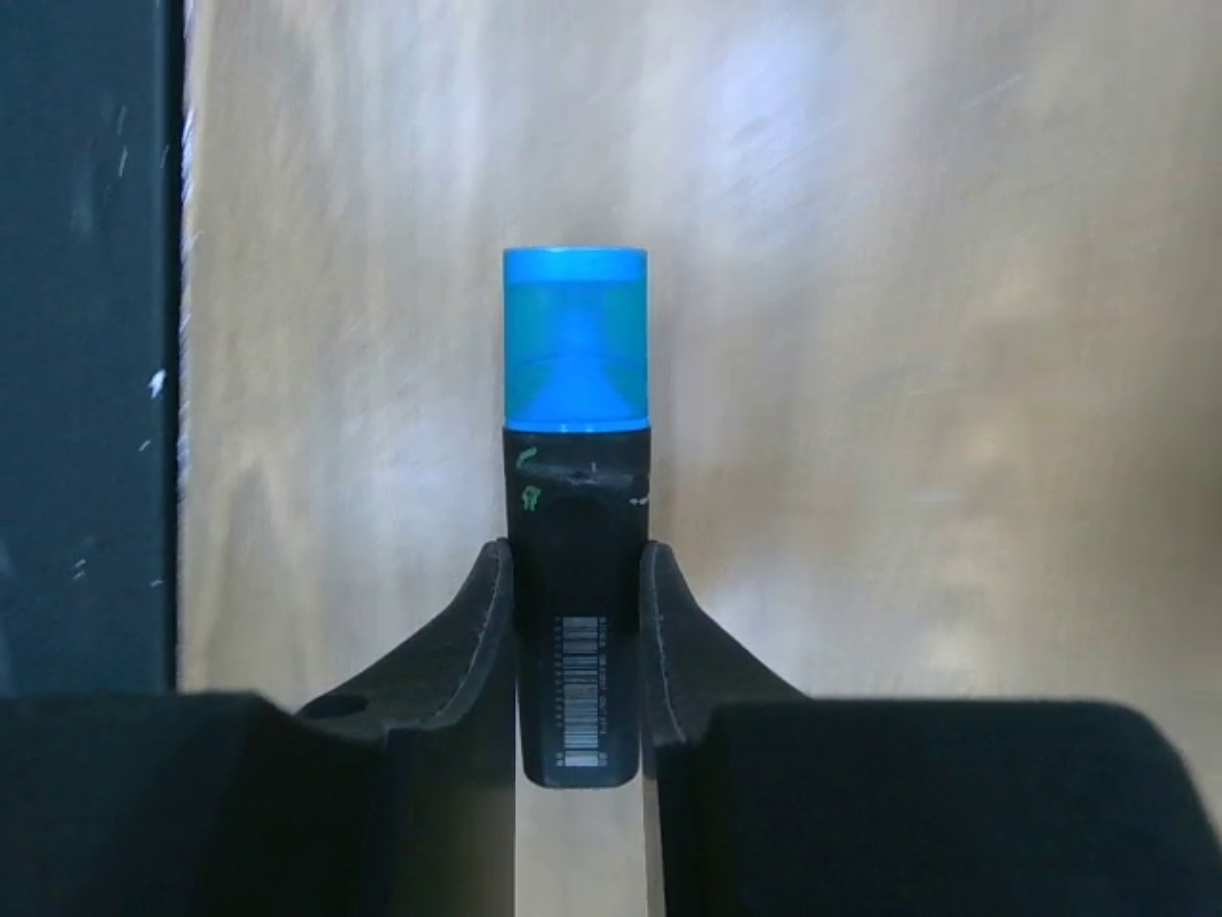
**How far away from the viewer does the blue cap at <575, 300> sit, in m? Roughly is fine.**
0.13 m.

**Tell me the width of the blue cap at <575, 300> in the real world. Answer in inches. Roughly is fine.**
Looks like 1 in.

